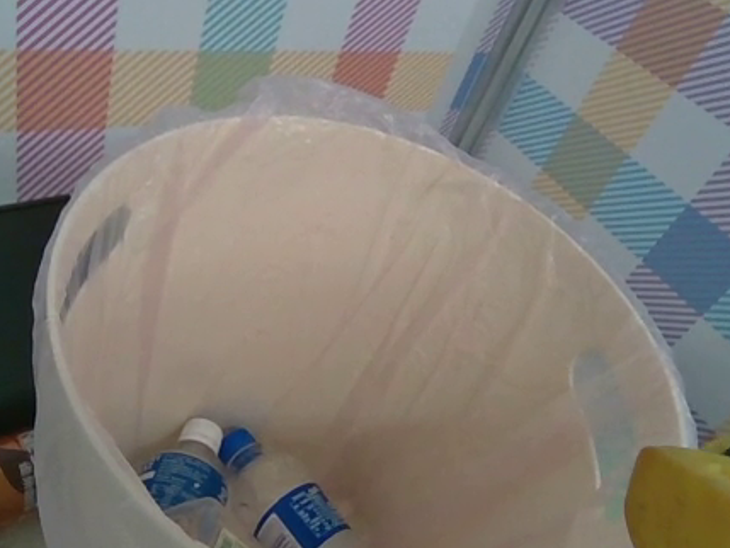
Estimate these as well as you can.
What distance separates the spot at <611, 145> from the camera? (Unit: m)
Approximately 0.818m.
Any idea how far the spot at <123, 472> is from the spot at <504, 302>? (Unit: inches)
roughly 10.1in
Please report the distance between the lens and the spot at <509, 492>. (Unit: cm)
I'd say 38.9cm.
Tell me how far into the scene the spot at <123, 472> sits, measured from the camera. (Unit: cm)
It's roughly 18.5cm from the lens.
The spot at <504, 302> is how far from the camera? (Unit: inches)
Close to 15.4in.
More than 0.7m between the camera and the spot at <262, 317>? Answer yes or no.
no
